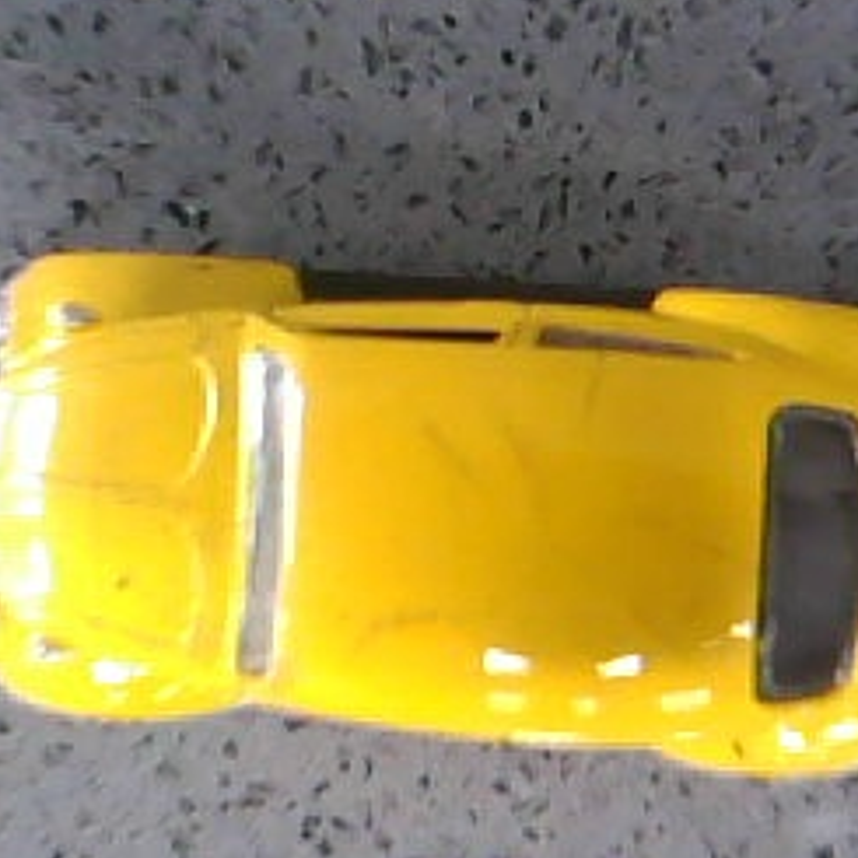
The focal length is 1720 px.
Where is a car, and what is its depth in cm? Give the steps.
Pixel: (698, 527)
Edges: (474, 736), (513, 290)
Size in pixels = √((513 - 474)² + (736 - 290)²) = 448 px
Real size ≈ 4.0 cm
Depth = focal length · real size / size in pixels = 1720 · 4.0 / 448 = 15.4 cm
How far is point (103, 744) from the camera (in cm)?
19.4
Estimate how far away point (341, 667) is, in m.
0.152
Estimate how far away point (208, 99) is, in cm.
19.1
